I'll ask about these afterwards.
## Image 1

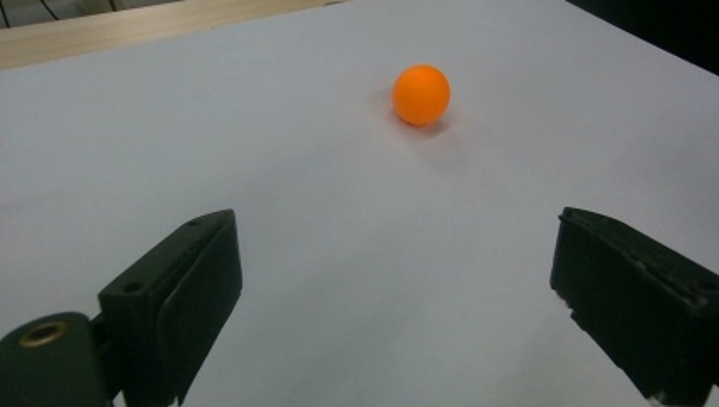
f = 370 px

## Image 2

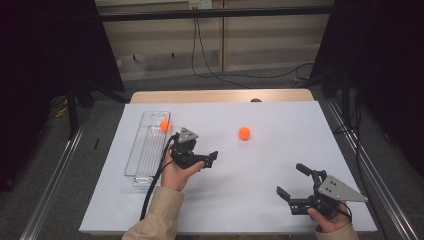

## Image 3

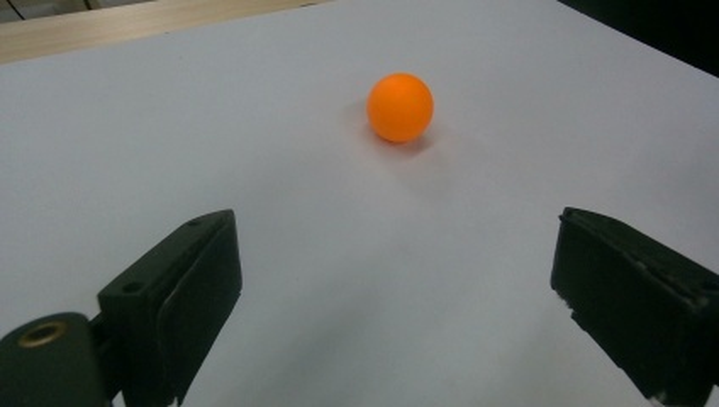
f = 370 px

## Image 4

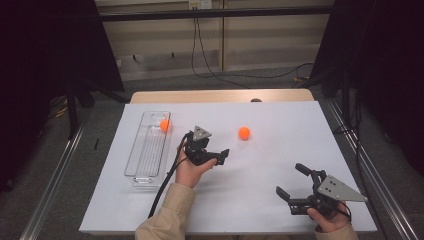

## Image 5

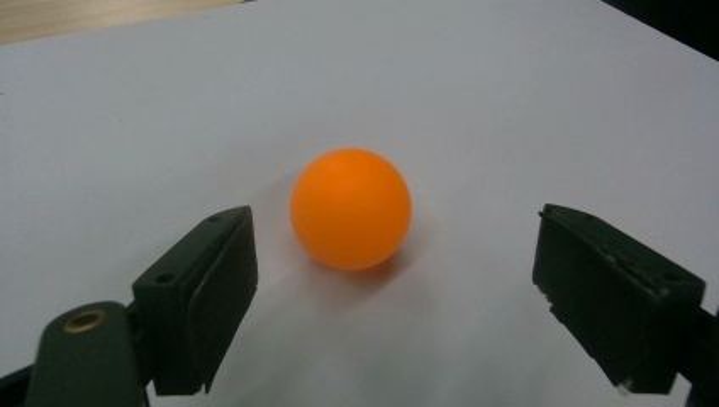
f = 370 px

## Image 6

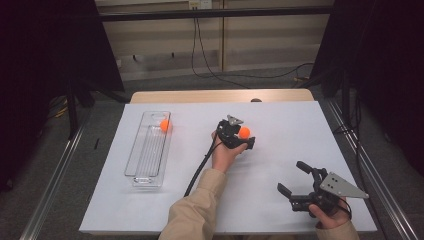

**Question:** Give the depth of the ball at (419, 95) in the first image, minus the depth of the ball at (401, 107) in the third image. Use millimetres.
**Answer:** 35 millimetres

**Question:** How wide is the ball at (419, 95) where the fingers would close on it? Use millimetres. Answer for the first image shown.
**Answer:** 38 millimetres

